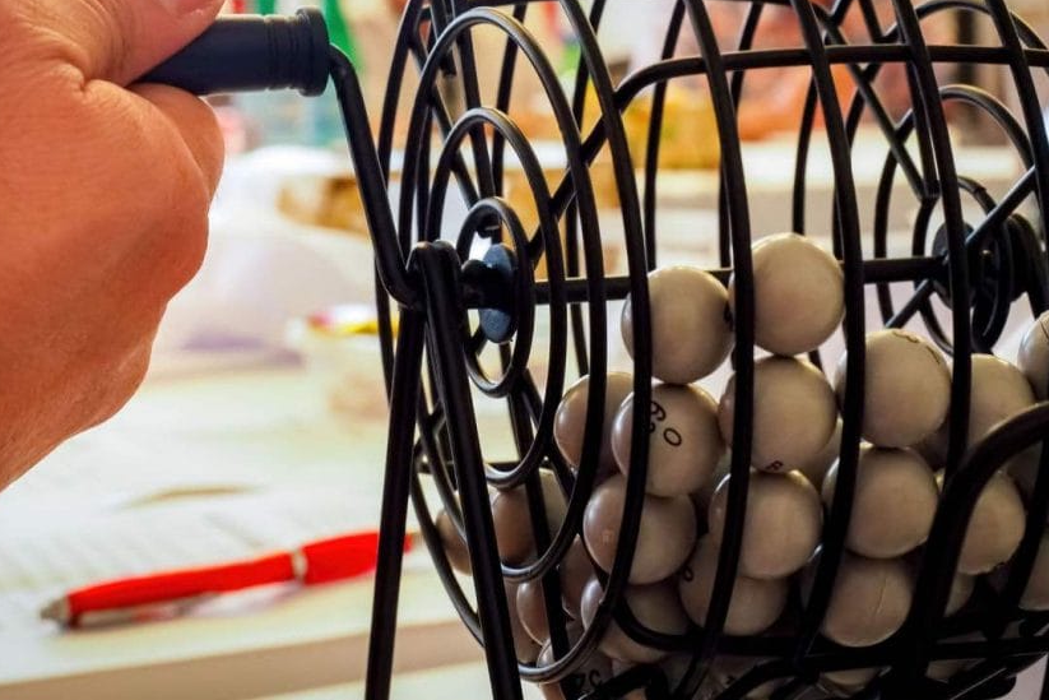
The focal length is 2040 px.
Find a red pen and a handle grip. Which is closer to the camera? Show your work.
Red pen: pixel (214, 582), depth ≈ 65.2 cm
Handle grip: pixel (253, 56), depth ≈ 42.6 cm
Compare the depths: 42.6 < 65.2
Closer to the camera: handle grip
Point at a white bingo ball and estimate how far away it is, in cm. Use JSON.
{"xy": [794, 293], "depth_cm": 38.9}
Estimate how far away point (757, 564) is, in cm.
39.1
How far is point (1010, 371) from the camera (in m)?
0.404
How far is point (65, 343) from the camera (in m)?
0.458
